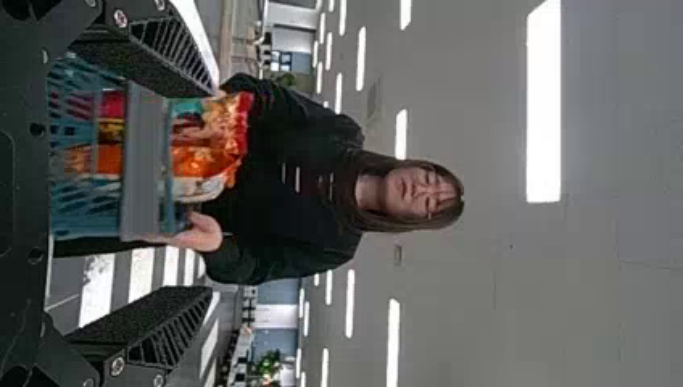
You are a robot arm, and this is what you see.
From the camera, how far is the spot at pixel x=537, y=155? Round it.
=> The depth is 84 in.
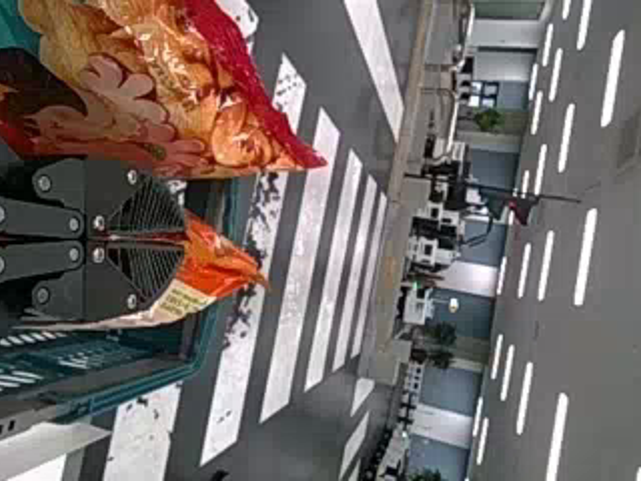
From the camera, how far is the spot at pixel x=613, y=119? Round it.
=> The depth is 217 in.
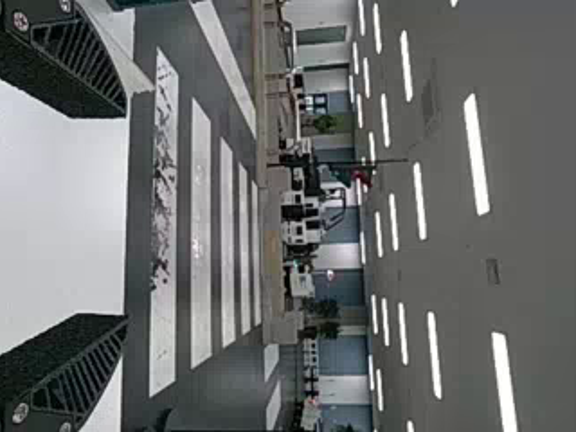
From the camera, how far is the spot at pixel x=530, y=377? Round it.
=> The depth is 130 in.
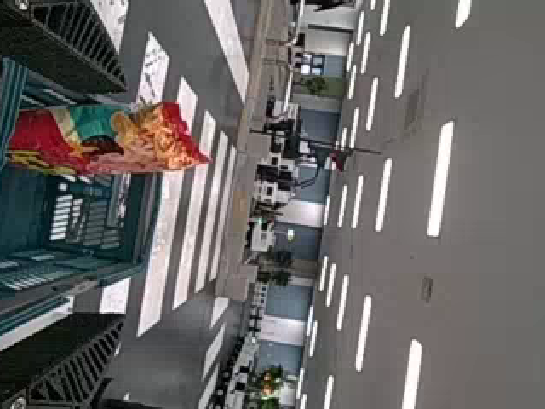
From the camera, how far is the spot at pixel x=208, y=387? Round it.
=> The depth is 301 in.
